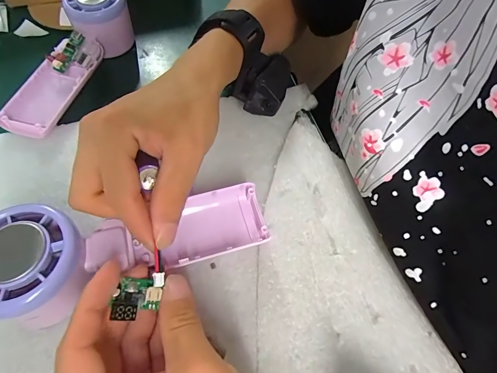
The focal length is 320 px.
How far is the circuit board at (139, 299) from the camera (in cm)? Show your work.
Edges: (111, 298), (161, 298)
Actual span ≈ 2.6 cm
Apparent span = 161 - 111 = 50 px
Depth = focal length × actual span / apparent span = 320 × 2.6 / 50 = 16.6 cm
